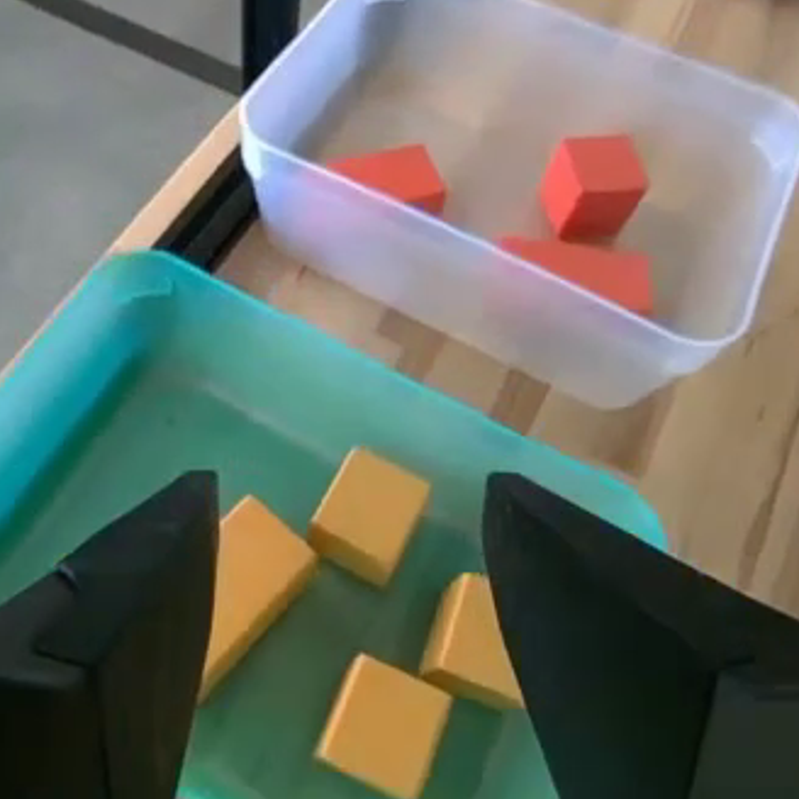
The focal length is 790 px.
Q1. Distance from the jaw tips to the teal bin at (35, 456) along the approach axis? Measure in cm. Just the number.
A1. 13.6

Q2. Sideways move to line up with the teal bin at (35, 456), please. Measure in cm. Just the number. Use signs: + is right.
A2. -9.5

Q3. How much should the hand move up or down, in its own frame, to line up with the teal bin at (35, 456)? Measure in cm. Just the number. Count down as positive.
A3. 5.8

